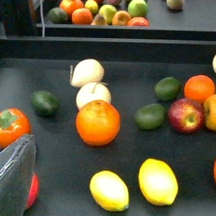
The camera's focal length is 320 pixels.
Input: Width of the smooth bright-yellow oval lemon located at (157, 180) greater than 1 in? True or false?
Output: true
